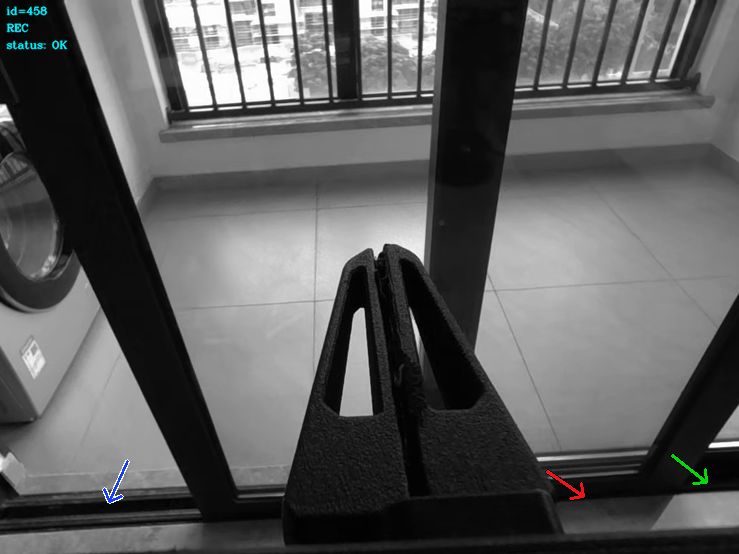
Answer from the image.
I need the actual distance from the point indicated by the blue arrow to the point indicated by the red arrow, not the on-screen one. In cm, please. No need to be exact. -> The distance separating the point indicated by the blue arrow and the point indicated by the red arrow is roughly 108cm.
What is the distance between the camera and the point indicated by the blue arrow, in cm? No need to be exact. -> The estimated depth of the point indicated by the blue arrow from the camera is 113cm.
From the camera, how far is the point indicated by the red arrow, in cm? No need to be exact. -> The point indicated by the red arrow appears at a camera distance of 110cm.
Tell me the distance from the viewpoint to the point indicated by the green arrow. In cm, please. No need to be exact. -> The distance between the lens and the point indicated by the green arrow is 113cm.
